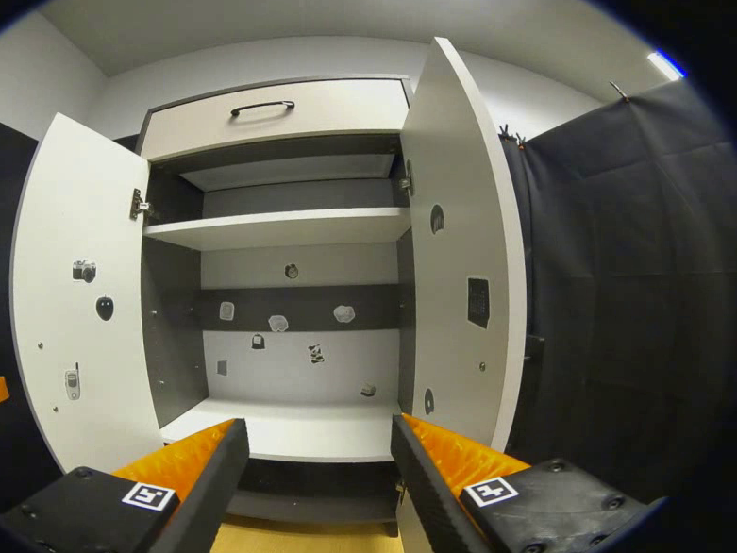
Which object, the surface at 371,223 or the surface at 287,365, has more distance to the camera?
the surface at 287,365
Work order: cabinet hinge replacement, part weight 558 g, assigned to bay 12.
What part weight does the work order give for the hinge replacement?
The work order gives a part weight of 558 g.
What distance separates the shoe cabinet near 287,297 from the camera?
about 64.8 cm
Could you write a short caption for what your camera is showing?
An open, sticker-decorated cabinet seen from between a gripper's orange fingers.
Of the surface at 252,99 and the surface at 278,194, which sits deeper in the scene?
the surface at 278,194
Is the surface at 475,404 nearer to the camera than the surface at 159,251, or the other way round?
the surface at 475,404
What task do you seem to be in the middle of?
Possibly opening or closing a cabinet
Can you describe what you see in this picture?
A white and dark grey cabinet stands with both doors open and its shelves empty, with stickers on the doors and back panel, and two orange and black gripper fingers reach in from the bottom.
